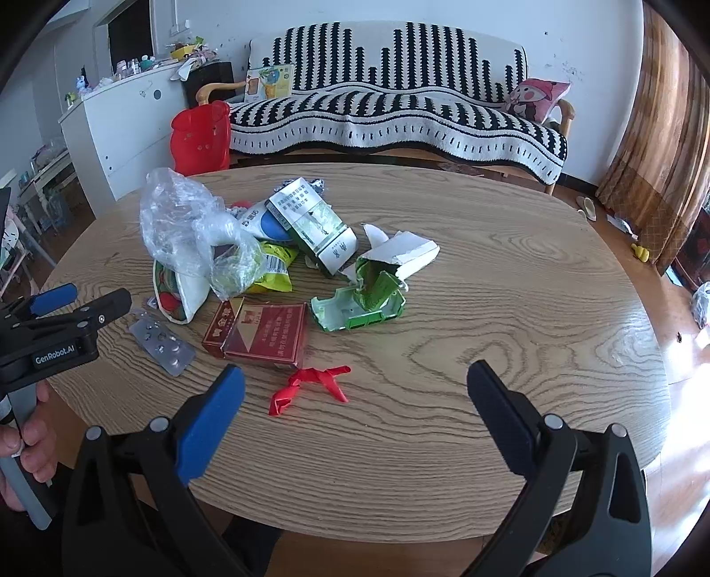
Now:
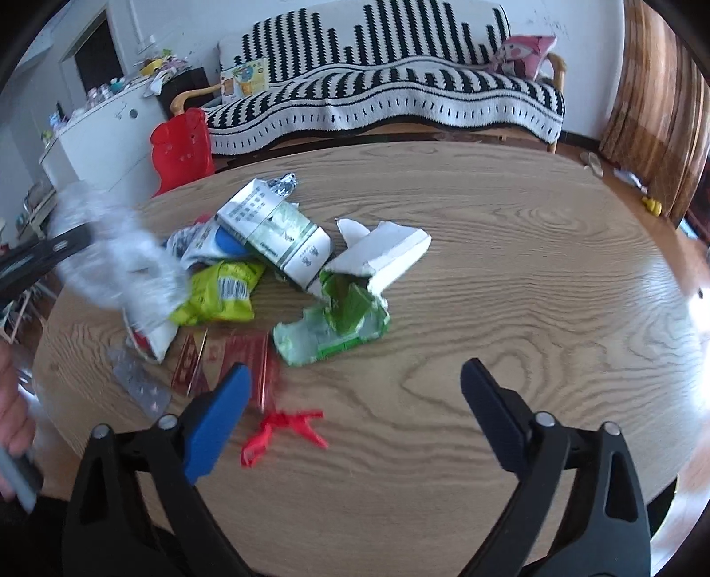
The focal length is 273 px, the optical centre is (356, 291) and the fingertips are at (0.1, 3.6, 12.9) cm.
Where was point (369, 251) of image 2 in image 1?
[396, 249]
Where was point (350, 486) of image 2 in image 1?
[365, 437]
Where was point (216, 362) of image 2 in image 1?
[252, 324]
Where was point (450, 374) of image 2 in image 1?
[449, 354]
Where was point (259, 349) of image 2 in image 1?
[297, 315]
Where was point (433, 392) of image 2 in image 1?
[435, 365]
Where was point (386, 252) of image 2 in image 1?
[409, 252]
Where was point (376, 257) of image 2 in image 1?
[401, 254]
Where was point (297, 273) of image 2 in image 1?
[328, 261]
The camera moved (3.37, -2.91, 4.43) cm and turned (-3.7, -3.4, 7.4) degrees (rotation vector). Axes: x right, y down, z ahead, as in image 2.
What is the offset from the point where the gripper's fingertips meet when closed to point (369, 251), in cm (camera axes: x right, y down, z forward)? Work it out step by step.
Match in image 1: (396, 249)
Lens distortion: small
Corrected for the turn = (396, 249) rotated by (3.7, 3.4, -7.4) degrees = (406, 224)
Parallax in x = 406 - 369 = 37 px
Pixels from centre = 406 - 356 = 50 px
Depth = (focal length × move right - pixels from centre × move ahead) / parallax = (273 × 3.37 - 50 × 4.43) / 37 = (920.01 - 221.5) / 37 = 698.51 / 37 = 18.9 cm
Right of the camera = (x - centre x) × depth / focal length = (369 - 356) × 18.9 / 273 = 0.9 cm
Down from the camera = (y - centre y) × depth / focal length = (251 - 291) × 18.9 / 273 = -2.8 cm
From the fingertips = (right, down, depth) - fingertips = (0.9, -2.8, 18.9) - (0.1, 3.6, 12.9) = (0.8, -6.4, 6.0) cm
Between the fingers? no
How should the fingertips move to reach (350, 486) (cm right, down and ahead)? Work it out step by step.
Match in image 1: (365, 437)
Lens distortion: too large to triangulate
Depth by eye ≈ 13.7 cm
Right of the camera ≈ -0.4 cm
Down from the camera ≈ 12.0 cm
From the fingertips = (right, down, depth) - fingertips = (-0.4, 12.0, 13.7) - (0.1, 3.6, 12.9) = (-0.5, 8.4, 0.8) cm
Between the fingers? no
